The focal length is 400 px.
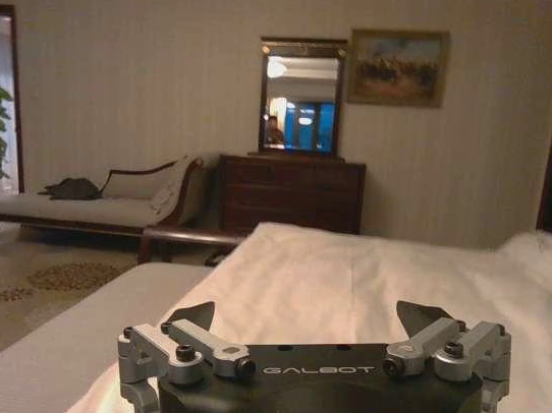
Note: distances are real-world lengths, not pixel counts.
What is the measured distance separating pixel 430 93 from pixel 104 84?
284.1 cm

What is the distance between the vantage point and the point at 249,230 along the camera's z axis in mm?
3201

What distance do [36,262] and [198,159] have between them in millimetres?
1398

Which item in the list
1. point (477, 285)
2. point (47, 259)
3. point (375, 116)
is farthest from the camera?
point (375, 116)

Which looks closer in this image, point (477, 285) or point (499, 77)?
point (477, 285)

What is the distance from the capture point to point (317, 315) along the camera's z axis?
87.4cm

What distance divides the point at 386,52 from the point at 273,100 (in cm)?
101.0

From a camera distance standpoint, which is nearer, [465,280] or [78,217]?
[465,280]

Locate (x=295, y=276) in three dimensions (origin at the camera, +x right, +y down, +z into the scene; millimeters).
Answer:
(56, 196, 1119)

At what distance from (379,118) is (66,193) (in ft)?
8.993

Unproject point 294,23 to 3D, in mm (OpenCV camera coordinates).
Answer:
(158, -1519, 3369)

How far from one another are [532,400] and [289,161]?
8.409 feet

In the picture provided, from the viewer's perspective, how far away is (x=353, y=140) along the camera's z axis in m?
3.463

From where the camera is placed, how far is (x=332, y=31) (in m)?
3.341

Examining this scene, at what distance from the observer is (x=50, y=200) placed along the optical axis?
321.5 cm

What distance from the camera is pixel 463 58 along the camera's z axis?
3245 millimetres

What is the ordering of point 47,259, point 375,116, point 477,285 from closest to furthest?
point 477,285 < point 47,259 < point 375,116

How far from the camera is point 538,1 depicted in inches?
122.58

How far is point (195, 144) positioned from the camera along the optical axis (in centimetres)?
363.4

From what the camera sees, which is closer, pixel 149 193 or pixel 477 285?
pixel 477 285

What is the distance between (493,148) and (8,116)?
4571mm

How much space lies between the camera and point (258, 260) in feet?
4.147

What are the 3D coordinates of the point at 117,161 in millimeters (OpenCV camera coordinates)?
(-1457, -416, 3740)
